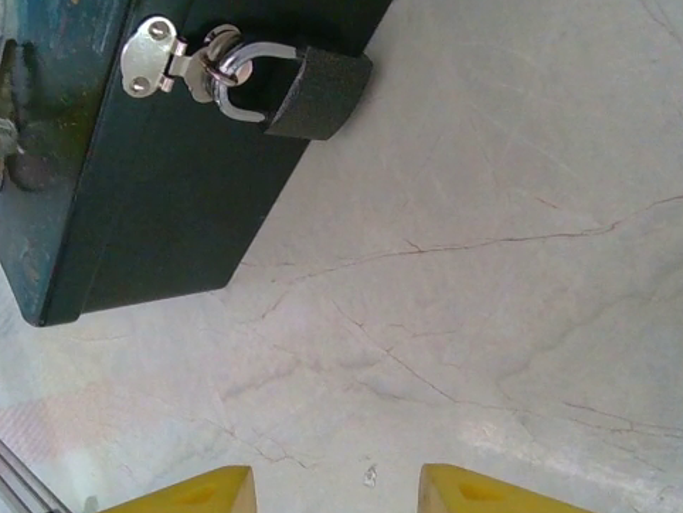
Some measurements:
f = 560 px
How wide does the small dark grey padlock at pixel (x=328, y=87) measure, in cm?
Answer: About 2.7 cm, judging by the image.
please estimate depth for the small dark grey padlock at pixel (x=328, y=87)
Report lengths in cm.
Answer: Roughly 17.3 cm.
